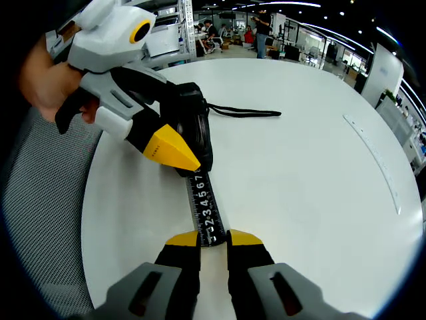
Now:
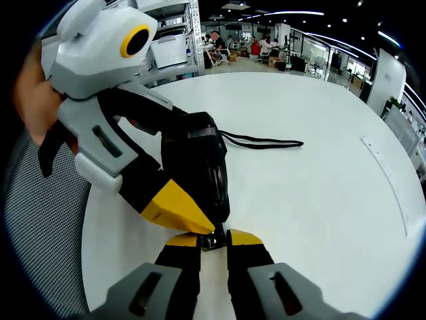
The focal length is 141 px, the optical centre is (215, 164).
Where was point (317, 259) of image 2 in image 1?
[298, 209]
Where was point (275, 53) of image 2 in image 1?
[269, 41]
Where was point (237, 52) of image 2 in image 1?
[230, 40]
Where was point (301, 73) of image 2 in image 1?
[295, 62]
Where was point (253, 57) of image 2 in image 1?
[247, 45]
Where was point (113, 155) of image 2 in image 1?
[126, 106]
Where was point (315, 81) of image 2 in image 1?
[303, 67]
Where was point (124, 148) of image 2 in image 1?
[134, 103]
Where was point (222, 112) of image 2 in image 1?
[210, 90]
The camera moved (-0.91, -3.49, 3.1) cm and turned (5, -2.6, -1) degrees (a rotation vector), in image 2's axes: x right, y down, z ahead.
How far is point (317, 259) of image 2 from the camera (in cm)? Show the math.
Match in image 1: (298, 209)
Lens distortion: too large to triangulate
Depth ≈ 9.0 cm
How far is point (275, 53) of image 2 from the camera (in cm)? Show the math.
Match in image 1: (269, 41)
Lens distortion: too large to triangulate
Depth ≈ 303.9 cm
